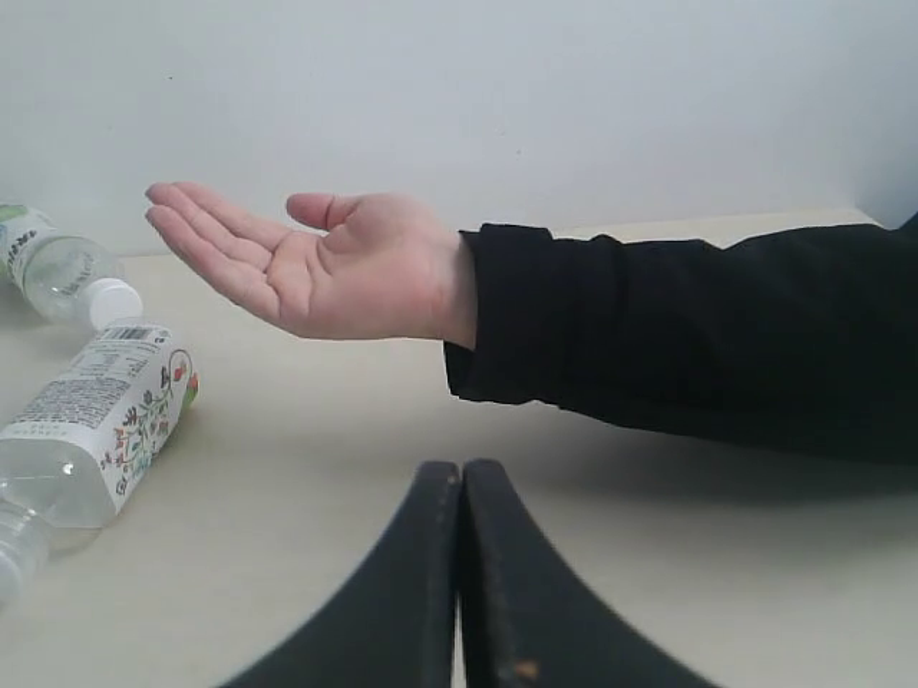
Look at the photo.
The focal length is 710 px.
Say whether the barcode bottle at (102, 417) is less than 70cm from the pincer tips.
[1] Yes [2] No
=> [1] Yes
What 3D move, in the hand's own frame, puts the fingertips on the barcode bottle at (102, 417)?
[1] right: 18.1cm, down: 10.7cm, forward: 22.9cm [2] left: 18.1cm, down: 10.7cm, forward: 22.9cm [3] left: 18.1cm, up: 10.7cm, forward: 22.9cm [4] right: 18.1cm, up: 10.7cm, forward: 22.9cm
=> [2] left: 18.1cm, down: 10.7cm, forward: 22.9cm
